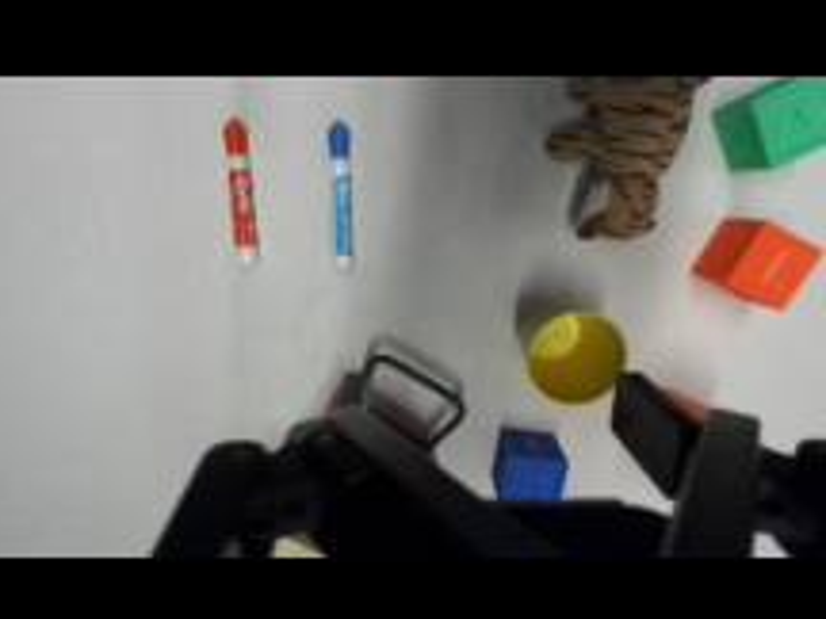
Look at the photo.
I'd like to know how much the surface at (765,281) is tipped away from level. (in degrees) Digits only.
3

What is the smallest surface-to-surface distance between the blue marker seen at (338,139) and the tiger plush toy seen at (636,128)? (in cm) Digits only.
16.7

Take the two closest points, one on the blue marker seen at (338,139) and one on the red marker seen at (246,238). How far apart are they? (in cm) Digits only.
7.1

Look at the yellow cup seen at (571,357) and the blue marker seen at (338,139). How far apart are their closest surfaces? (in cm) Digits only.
16.1

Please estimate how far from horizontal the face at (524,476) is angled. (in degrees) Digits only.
3

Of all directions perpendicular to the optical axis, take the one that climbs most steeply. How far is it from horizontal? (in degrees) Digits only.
13

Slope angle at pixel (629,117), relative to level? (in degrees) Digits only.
38

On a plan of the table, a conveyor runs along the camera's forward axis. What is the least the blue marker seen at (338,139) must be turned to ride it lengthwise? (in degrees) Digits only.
4

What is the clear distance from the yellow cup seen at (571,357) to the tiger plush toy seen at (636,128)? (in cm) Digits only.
6.4

